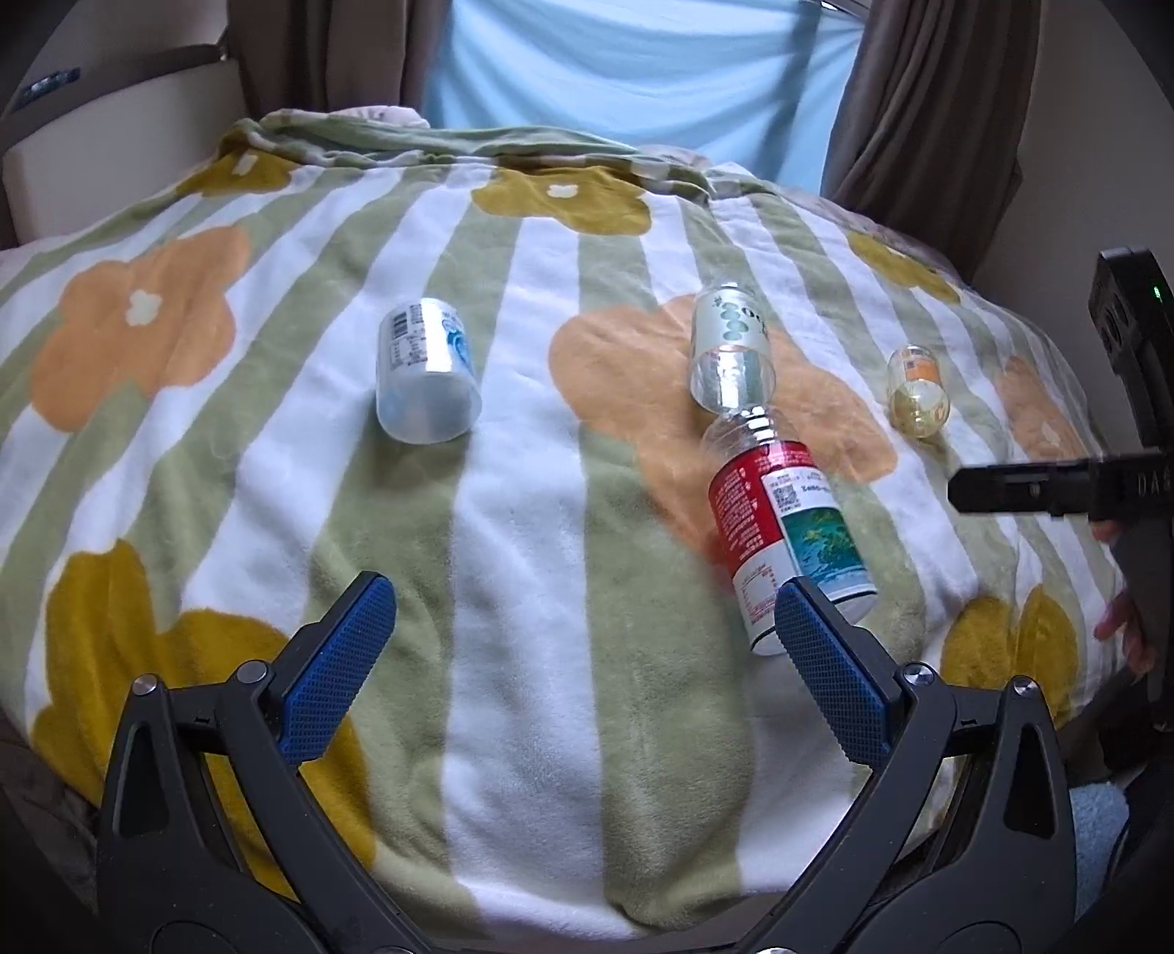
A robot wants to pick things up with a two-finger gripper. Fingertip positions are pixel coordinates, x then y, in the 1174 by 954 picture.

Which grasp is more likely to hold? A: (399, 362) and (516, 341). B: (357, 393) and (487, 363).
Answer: B

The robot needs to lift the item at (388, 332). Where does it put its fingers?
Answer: [[361, 385], [486, 360]]

